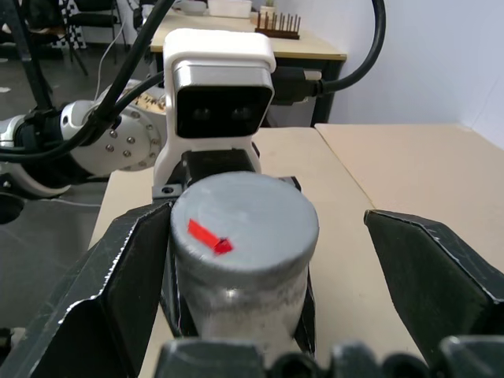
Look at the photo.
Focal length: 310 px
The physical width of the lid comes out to 4.3 cm.
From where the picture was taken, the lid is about 9.4 cm away.
